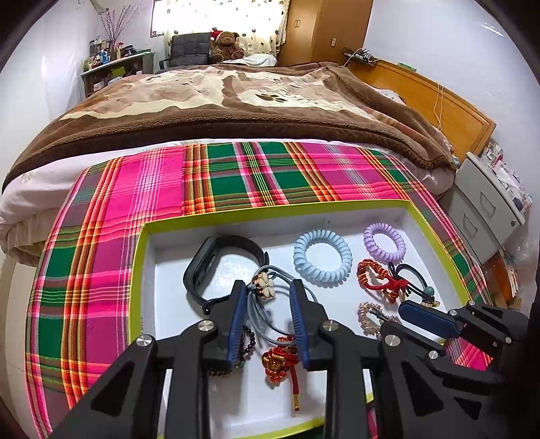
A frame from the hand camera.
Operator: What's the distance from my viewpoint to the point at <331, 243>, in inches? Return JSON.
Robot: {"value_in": 7.3}
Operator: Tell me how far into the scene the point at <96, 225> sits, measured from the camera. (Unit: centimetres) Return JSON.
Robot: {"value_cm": 16.4}
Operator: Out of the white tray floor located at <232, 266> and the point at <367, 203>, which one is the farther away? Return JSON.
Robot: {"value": "point at <367, 203>"}
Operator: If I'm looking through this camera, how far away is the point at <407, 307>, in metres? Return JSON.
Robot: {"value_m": 0.130}
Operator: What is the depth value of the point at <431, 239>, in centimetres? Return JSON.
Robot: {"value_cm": 17.7}
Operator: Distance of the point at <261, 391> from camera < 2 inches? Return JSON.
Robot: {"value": false}
